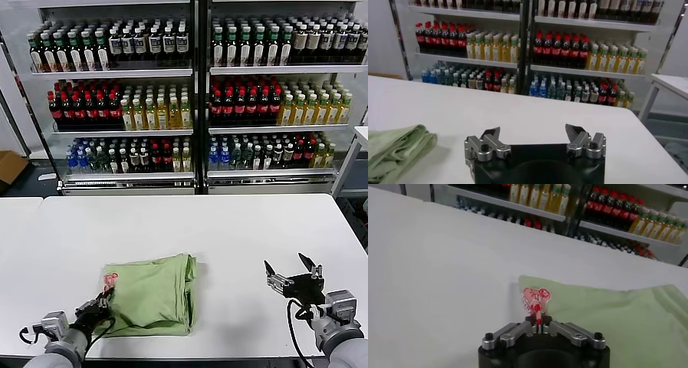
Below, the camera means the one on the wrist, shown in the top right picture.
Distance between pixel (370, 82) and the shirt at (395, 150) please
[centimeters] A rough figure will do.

51

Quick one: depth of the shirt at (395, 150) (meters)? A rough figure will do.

0.33

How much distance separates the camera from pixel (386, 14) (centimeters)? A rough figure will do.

194

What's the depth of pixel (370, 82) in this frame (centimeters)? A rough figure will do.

65

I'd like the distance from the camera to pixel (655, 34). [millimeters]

1192

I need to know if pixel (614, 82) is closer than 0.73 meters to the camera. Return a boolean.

false

